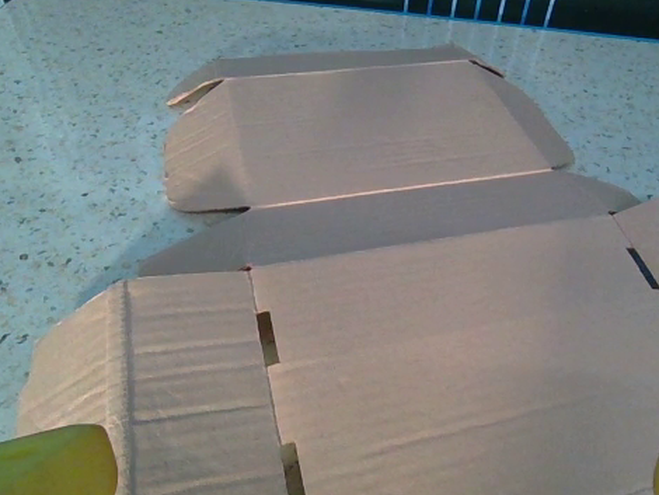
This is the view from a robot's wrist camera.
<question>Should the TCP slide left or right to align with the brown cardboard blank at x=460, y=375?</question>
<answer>right</answer>
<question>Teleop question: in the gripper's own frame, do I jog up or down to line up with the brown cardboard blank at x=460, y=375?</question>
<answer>down</answer>
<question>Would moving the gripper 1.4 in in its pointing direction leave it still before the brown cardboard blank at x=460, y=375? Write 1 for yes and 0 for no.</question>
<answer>1</answer>
